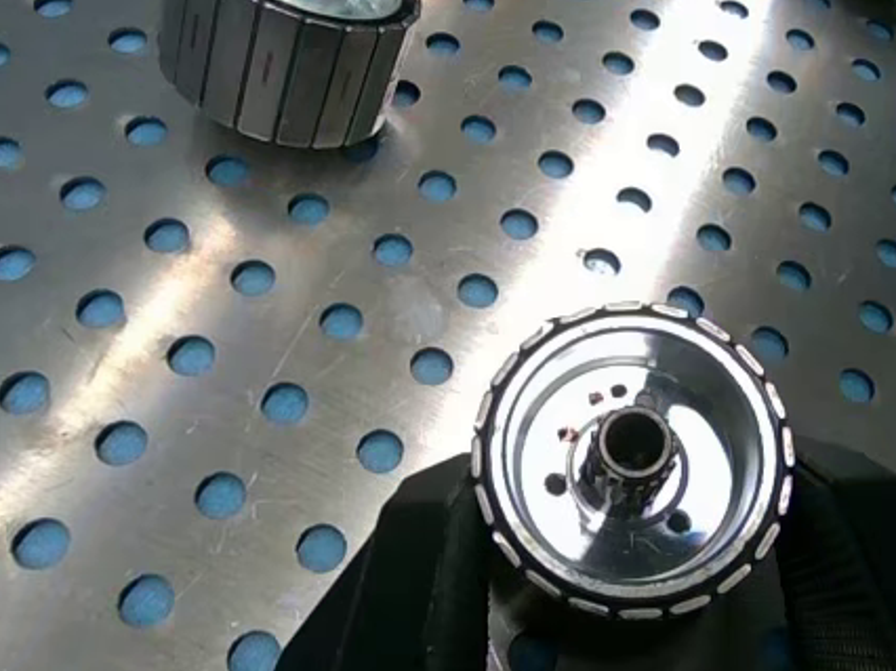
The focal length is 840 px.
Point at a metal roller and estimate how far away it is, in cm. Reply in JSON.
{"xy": [632, 457], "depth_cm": 9.2}
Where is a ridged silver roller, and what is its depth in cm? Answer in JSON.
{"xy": [284, 15], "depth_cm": 11.9}
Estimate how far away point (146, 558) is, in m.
0.104
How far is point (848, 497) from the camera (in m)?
0.088
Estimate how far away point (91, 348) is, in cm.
11.8
